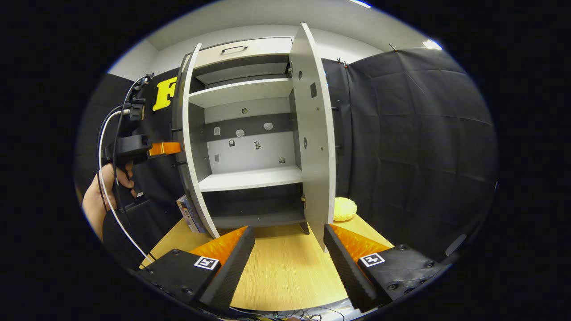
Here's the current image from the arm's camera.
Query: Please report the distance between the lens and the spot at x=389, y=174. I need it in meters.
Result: 0.624 m
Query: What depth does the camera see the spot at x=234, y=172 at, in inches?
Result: 22.1 in
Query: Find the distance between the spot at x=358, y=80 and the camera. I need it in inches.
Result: 25.3 in
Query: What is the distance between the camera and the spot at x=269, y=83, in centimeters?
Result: 39.5 cm
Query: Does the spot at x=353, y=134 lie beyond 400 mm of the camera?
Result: Yes
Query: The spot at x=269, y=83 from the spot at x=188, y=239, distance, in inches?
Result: 28.9 in
